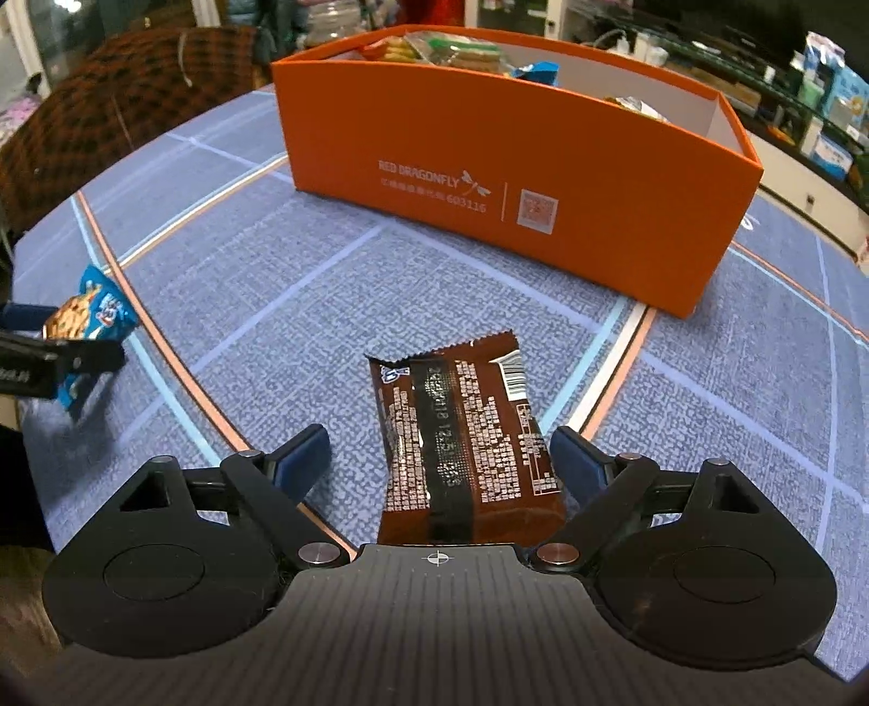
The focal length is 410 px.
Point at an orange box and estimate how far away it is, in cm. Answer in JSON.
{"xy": [623, 199], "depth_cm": 17.1}
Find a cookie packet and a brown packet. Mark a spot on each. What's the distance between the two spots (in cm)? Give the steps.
Cookie packet: at (101, 312), depth ≈ 17.8 cm
Brown packet: at (472, 476), depth ≈ 13.2 cm
Difference in the image plane ≈ 22.5 cm
Depth difference = 17.8 − 13.2 = 4.6 cm
Straight-line distance = √(difference in the image plane² + depth difference²) = √(22.5² + 4.6²) = 23.0 cm
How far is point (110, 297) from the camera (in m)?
0.19
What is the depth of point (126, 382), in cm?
17.3
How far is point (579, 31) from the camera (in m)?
1.19
